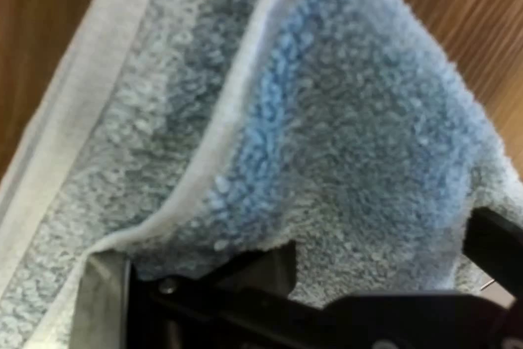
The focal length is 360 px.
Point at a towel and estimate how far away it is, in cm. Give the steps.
Pixel: (259, 120)
Endpoints: (3, 180), (484, 113)
Size in the image = √((484 - 3)² + (180 - 113)²) = 486 px
Actual size ≈ 13.5 cm
Distance from the camera = focal length × actual size / size in the image = 360 × 13.5 / 486 = 10.0 cm
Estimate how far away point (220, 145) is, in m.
0.096
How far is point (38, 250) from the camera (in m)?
0.096
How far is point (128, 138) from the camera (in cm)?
8.7
